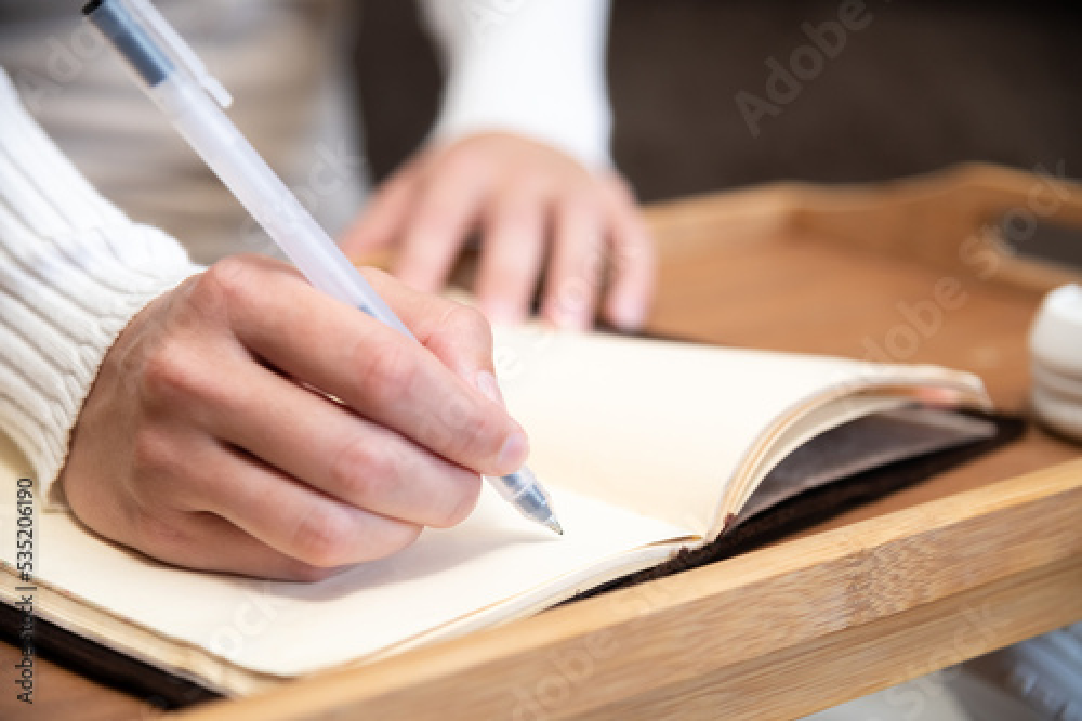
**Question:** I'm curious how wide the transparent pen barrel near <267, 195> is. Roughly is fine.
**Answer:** The true width of the transparent pen barrel near <267, 195> is 0.01 meters.

